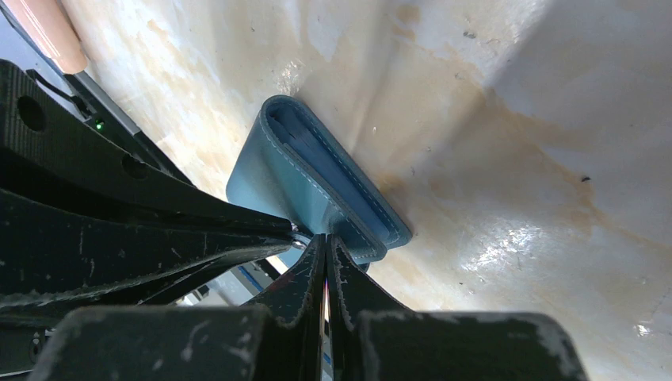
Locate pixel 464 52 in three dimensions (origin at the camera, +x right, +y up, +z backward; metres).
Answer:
(0.029, 0.032, -0.078)

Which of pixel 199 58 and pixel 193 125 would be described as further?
pixel 193 125

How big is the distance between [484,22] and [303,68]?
65 mm

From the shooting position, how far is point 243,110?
0.561 feet

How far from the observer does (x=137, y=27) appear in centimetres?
20.2

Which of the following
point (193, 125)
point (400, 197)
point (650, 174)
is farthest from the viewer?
point (193, 125)

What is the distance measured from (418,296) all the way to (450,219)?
6.1 cm

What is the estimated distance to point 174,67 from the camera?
0.651 ft

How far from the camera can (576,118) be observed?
0.229ft

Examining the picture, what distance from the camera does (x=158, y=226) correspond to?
113 millimetres

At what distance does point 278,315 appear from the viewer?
68 mm

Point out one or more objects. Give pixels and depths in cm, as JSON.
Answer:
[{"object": "pink rod", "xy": [48, 28], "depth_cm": 28.5}]

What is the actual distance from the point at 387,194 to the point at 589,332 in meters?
0.08

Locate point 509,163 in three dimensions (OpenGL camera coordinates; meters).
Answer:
(0.044, 0.007, -0.087)

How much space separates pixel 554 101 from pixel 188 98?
0.661 feet

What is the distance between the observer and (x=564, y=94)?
0.225 feet

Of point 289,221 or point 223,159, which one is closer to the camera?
point 289,221

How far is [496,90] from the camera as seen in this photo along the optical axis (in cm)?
7.8
